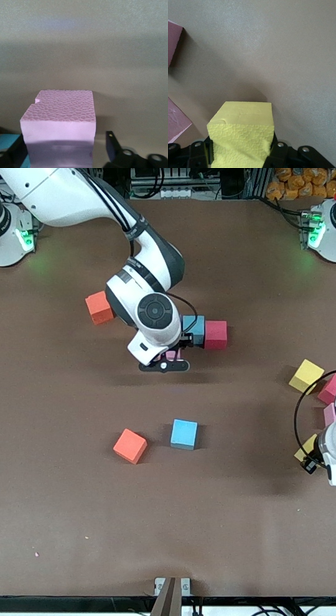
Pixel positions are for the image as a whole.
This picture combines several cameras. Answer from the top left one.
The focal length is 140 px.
Query: Estimate depth: the purple block @ (x=59, y=119). Tell me briefly.
Result: The purple block @ (x=59, y=119) sits 0.105 m from the camera.
Query: Depth to the spot at pixel (x=80, y=102), please. Tell me briefly.
Result: Looking through the camera, the spot at pixel (x=80, y=102) is about 0.136 m away.
Query: The purple block @ (x=59, y=119) from the spot at pixel (x=69, y=7), distance? Tell me briefly.
Result: The Euclidean distance from the purple block @ (x=59, y=119) to the spot at pixel (x=69, y=7) measures 0.102 m.
Query: i need the depth for the spot at pixel (x=20, y=36)
Tell me briefly.
Result: The spot at pixel (x=20, y=36) sits 0.135 m from the camera.
